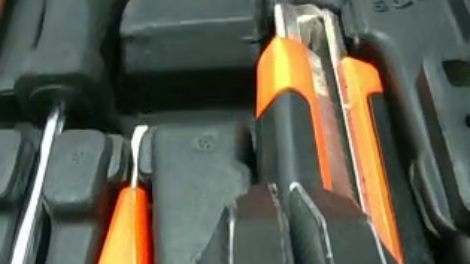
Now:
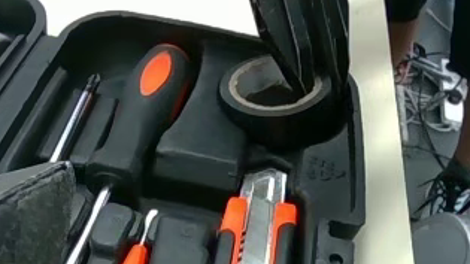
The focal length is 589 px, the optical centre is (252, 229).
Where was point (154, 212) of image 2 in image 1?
[141, 129]
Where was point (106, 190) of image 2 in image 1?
[56, 115]
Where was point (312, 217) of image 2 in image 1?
[405, 66]
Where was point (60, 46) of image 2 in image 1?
out of view
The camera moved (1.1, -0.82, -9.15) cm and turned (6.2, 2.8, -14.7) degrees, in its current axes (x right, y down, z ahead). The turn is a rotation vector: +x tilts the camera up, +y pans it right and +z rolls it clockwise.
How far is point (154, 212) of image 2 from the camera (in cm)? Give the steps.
Match in image 1: (141, 129)
Lens distortion: small
Corrected for the turn = (141, 129) rotated by (-6.2, -2.8, 14.7) degrees = (134, 164)
Disparity in y = 164 − 212 = -48 px
Pixels from centre = 164 − 229 = -65 px
Depth = (focal length × move down − pixels from centre × move ahead) / disparity = (589 × (-0.82) − (-65) × (-9.15)) / (-48) = (-482.98 − 594.75) / (-48) = -1077.73 / (-48) = 22.5 cm
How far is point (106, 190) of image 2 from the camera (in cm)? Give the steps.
Match in image 1: (56, 115)
Lens distortion: small
Corrected for the turn = (56, 115) rotated by (-6.2, -2.8, 14.7) degrees = (55, 129)
Disparity in y = 129 − 190 = -61 px
Pixels from centre = 129 − 229 = -100 px
Depth = (focal length × move down − pixels from centre × move ahead) / disparity = (589 × (-0.82) − (-100) × (-9.15)) / (-61) = (-482.98 − 915) / (-61) = -1397.98 / (-61) = 22.9 cm
